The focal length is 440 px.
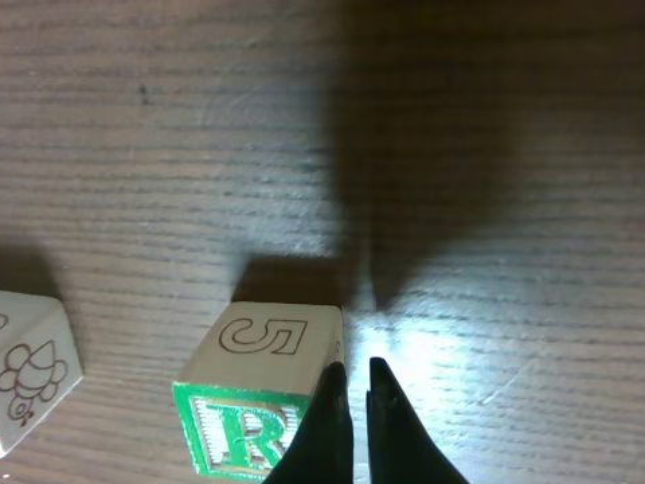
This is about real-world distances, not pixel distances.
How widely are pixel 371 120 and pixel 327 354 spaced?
50 mm

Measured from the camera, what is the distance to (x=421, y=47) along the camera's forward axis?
0.081 m

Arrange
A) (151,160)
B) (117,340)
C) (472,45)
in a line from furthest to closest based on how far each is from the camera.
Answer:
(117,340) > (151,160) > (472,45)

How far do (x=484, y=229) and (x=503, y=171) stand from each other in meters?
0.013

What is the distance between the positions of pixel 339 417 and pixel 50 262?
96mm

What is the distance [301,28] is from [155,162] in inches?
1.80

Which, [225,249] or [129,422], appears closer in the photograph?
[225,249]

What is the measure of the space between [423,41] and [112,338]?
0.115m

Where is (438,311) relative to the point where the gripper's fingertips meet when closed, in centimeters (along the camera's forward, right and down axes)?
(0.9, 2.3, -1.8)

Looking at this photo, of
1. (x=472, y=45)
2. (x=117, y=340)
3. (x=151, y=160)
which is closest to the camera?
(x=472, y=45)

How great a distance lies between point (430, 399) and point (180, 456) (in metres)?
0.088

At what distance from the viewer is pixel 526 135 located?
0.273ft

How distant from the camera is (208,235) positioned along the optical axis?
109mm

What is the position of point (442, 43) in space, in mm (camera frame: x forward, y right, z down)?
(80, 23, -37)

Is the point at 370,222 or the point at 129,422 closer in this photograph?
the point at 370,222

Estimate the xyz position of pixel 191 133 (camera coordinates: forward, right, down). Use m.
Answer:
(0.098, -0.029, -0.024)

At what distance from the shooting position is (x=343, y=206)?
0.320ft

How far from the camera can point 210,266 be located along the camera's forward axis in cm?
11.2

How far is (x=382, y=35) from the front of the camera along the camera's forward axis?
0.082 meters

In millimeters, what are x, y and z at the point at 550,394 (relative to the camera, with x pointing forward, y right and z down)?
(107, 58, 39)

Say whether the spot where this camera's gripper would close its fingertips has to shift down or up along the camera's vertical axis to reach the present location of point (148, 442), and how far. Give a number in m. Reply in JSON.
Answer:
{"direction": "down", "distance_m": 0.033}

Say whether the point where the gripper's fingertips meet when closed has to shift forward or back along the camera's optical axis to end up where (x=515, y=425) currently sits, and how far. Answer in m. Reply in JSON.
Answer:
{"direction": "forward", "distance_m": 0.018}

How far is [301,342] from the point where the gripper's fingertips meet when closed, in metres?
0.016

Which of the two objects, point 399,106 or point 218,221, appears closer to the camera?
point 399,106

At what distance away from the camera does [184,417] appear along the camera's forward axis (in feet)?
0.303

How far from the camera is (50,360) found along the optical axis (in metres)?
0.126

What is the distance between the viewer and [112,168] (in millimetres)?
107
